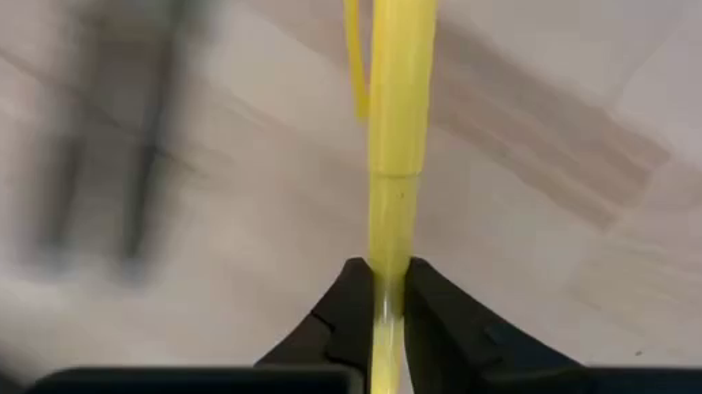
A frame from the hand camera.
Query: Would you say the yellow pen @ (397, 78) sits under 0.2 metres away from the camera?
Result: yep
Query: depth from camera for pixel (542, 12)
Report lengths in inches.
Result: Maybe 4.2 inches.
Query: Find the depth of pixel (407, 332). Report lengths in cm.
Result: Pixel (407, 332) sits about 9.1 centimetres away.
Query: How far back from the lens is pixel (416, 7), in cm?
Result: That's 8.0 centimetres.
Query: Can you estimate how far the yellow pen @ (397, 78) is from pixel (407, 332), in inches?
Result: roughly 2.0 inches
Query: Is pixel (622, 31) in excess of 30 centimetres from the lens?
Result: nope
